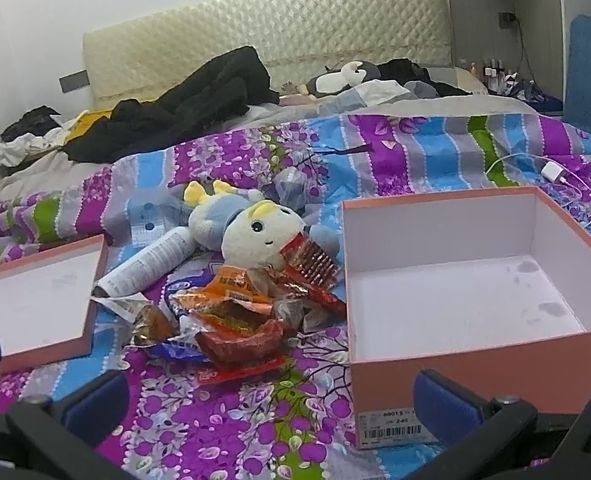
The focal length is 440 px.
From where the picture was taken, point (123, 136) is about one hundred sixteen centimetres away.
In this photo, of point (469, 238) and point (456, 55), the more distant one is point (456, 55).
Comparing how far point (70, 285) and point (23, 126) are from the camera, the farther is point (23, 126).
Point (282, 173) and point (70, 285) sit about forty-five centimetres from each other.
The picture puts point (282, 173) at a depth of eighty-two centimetres.
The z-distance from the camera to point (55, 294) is seventy-three centimetres.
